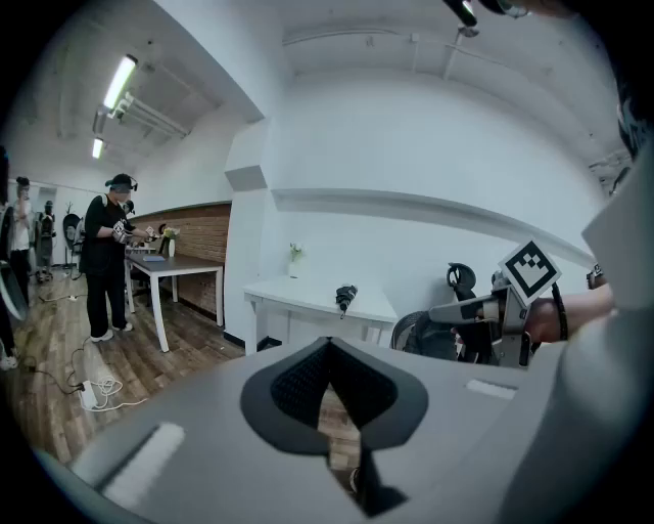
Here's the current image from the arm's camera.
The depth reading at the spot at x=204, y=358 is 38.2 inches.
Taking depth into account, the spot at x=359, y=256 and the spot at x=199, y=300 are 81.2 inches apart.
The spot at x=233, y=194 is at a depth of 49.8 inches.
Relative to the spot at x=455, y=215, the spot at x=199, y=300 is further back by 25.3 inches.
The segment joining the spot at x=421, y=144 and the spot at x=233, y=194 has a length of 66.0 inches.
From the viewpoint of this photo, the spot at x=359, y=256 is 47.4 inches away.
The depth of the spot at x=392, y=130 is 37.6 inches.
